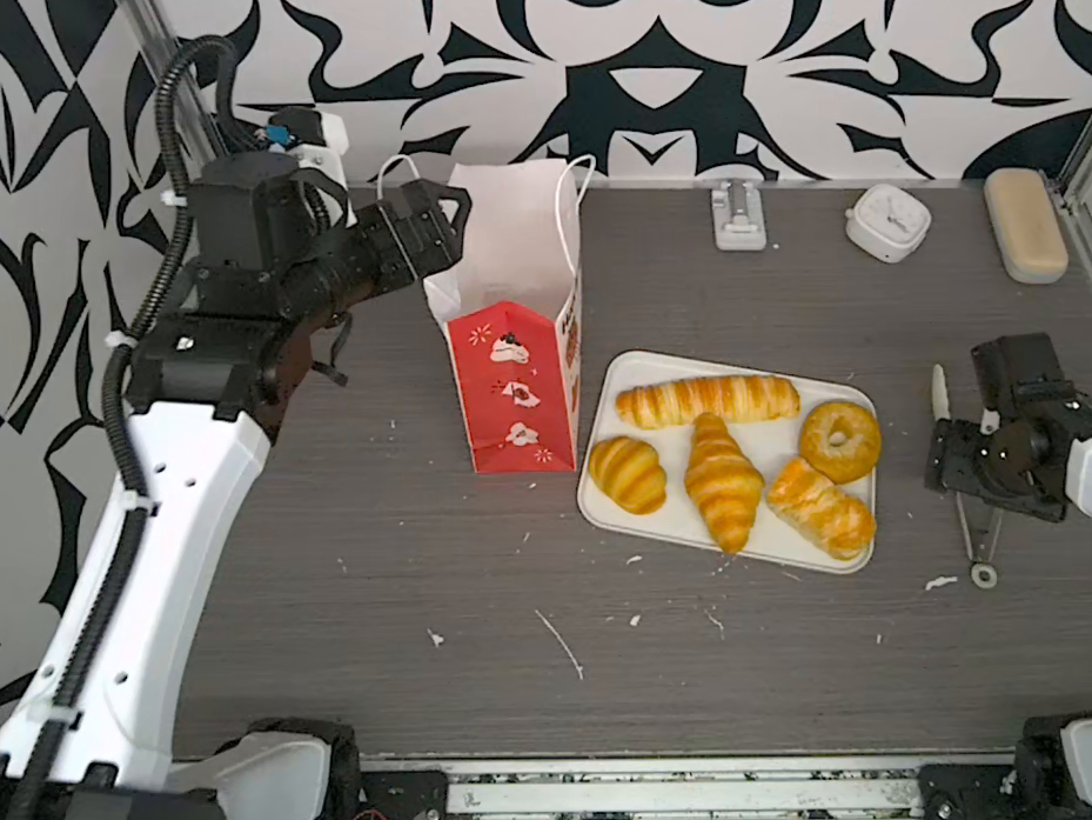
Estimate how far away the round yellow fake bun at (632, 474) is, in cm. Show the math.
Real span ≈ 9.0 cm
Opposite edges: (601, 442), (663, 505)
Span in the image = sqrt((663 - 601)^2 + (505 - 442)^2) = 88 px
Focal length ≈ 890 px
Depth = focal length * real span / span in the image = 890 * 9.0 / 88 = 91.0 cm
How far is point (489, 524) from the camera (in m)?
0.923
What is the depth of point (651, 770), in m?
0.781
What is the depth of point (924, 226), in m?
1.141
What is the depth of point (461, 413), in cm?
86.9
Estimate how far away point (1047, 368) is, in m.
0.711
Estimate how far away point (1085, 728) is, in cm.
64.3
